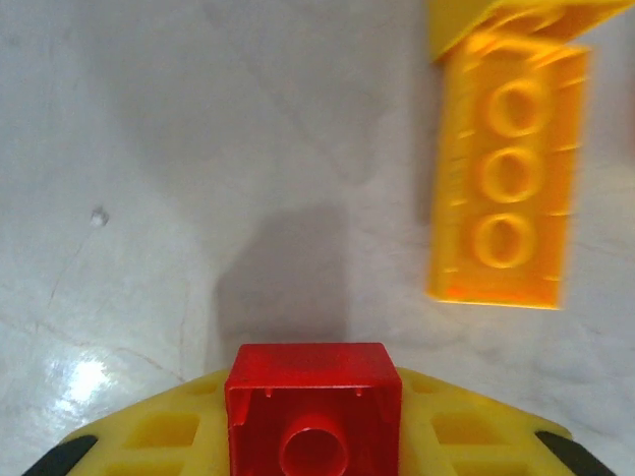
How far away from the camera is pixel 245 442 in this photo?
82 millimetres

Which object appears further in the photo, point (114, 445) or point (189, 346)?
point (189, 346)

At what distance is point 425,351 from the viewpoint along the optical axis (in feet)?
0.357

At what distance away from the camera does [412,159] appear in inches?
4.16

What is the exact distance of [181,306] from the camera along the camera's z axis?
0.100m

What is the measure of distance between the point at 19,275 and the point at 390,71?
106 mm

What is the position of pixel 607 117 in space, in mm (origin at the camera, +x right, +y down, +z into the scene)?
(81, -34, 112)

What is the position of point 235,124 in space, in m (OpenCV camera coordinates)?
(-0.020, -0.028, 0.100)

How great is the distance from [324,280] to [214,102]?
0.173ft

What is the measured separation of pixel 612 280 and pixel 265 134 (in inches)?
4.17

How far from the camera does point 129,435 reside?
6.5 centimetres

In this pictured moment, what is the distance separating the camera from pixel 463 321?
0.110 meters

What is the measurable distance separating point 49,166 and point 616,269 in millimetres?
154

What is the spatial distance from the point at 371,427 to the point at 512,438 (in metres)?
0.030

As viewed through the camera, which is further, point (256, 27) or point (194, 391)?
point (256, 27)

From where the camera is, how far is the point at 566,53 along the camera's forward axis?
0.097 metres

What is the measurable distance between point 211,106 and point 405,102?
5.0cm

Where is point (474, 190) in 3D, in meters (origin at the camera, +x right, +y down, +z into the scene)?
(0.038, -0.011, 0.096)

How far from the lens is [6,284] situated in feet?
0.310

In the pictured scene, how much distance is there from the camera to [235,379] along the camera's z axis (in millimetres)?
79

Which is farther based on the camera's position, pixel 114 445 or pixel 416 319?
pixel 416 319
